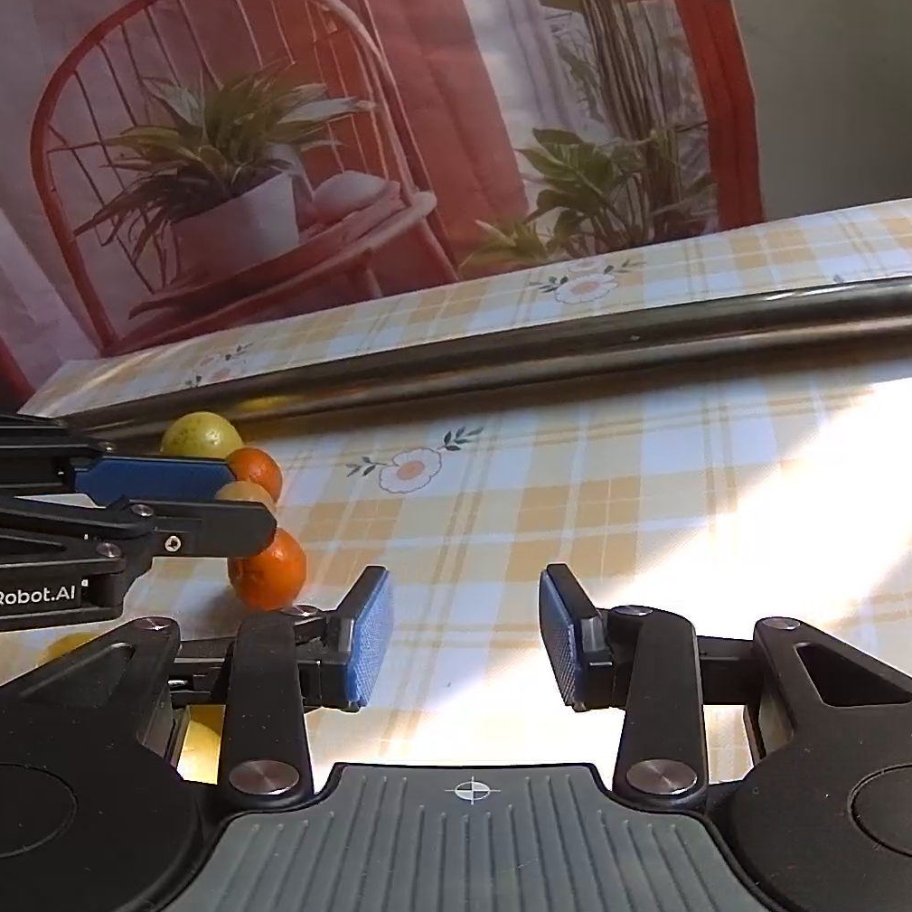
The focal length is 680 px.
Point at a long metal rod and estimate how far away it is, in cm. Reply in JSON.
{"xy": [658, 330], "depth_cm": 29.7}
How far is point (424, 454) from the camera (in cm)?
32.4
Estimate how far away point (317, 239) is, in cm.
73.3
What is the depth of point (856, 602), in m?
0.19
